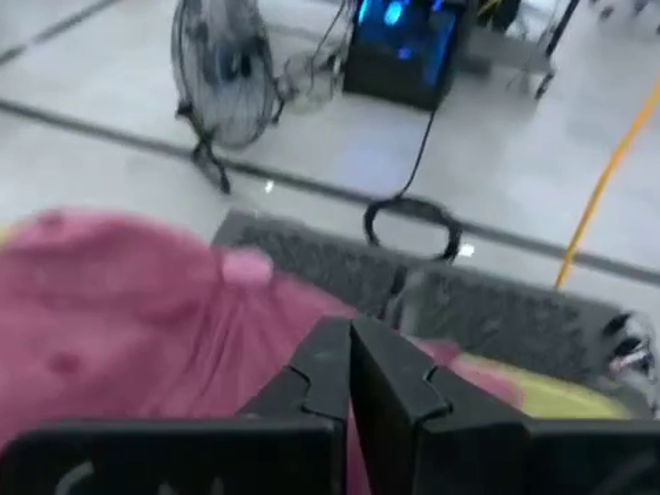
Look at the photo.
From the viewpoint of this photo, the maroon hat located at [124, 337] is 13.8 centimetres away.
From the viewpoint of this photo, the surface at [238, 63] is 156.8 centimetres away.
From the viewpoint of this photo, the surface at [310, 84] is 219.7 centimetres away.
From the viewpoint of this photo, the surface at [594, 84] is 268.3 centimetres away.
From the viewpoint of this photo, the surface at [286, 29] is 249.1 centimetres away.
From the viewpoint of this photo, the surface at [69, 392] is 12.3 centimetres away.
